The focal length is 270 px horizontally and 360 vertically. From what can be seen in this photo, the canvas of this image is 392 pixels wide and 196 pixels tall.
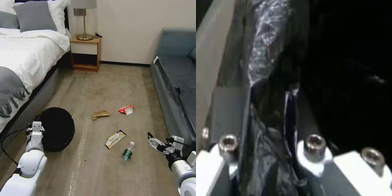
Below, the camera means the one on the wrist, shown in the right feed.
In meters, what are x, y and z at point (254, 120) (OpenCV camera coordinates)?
(-0.014, 0.006, 0.095)

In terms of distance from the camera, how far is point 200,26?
478 millimetres

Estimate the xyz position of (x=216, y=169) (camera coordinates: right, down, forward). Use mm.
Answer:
(-24, 17, 83)

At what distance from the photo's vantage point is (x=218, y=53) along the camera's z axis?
52.4cm

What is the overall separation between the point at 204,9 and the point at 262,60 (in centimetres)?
43.6

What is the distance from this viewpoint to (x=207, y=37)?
1.600 ft

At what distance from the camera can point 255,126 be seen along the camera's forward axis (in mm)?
95

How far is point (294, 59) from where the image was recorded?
113mm

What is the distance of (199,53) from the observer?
471 millimetres

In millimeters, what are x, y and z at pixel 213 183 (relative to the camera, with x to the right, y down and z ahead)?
(-24, 19, 78)

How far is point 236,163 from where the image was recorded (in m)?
0.094

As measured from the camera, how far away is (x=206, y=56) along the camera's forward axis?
491 millimetres

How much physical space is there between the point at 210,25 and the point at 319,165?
0.447 meters

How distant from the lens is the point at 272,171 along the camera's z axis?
92 mm
